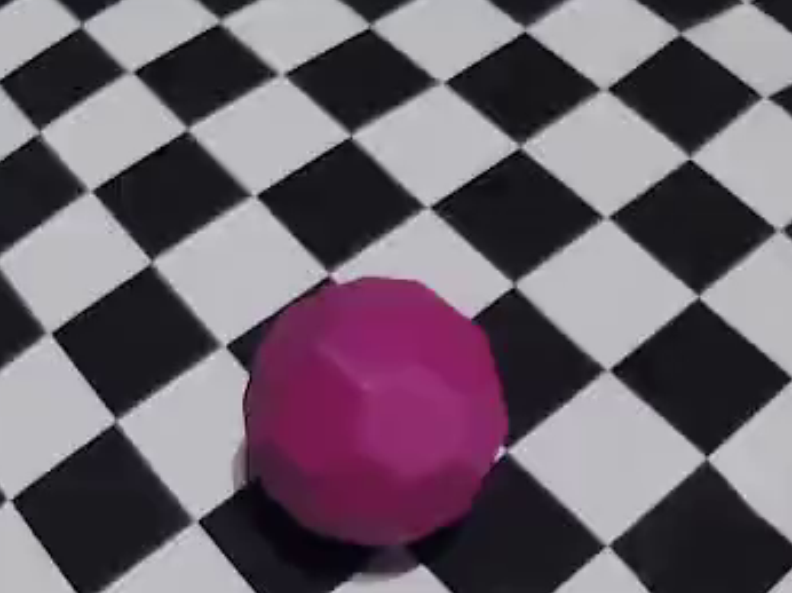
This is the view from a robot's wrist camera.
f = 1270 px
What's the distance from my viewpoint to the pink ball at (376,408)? About 14.5 cm.
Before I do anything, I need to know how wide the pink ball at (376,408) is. Somewhere near 3.2 cm.
